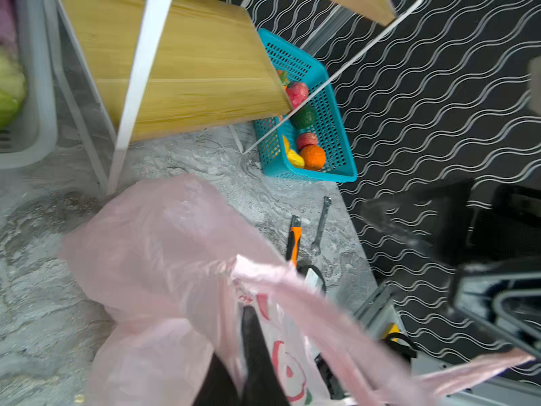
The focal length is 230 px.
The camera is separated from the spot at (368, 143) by 0.705 metres.
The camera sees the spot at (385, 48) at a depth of 0.632 metres.
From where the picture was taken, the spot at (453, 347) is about 0.661 metres away.
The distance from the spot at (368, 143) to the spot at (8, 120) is 0.763 metres.
